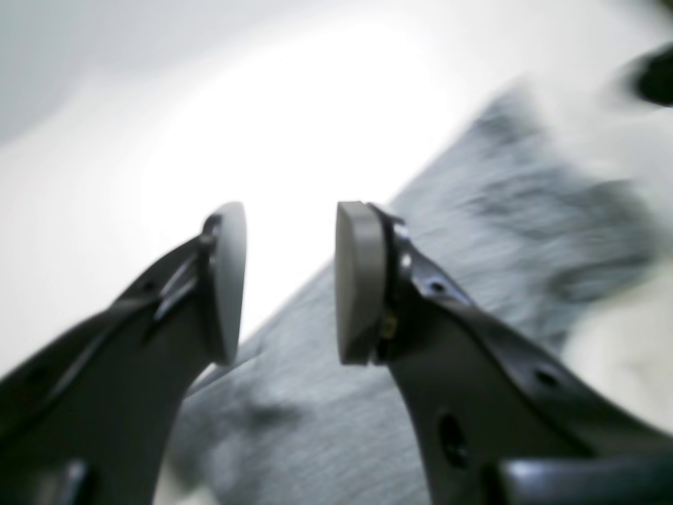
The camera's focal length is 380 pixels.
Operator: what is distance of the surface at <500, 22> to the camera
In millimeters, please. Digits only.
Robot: 446
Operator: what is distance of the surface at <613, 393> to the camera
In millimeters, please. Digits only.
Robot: 324
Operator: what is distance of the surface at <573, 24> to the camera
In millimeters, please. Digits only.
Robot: 469
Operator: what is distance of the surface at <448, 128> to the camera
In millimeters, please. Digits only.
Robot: 379
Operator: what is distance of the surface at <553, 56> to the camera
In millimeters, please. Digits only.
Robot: 444
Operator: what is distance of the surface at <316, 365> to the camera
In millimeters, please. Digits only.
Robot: 275
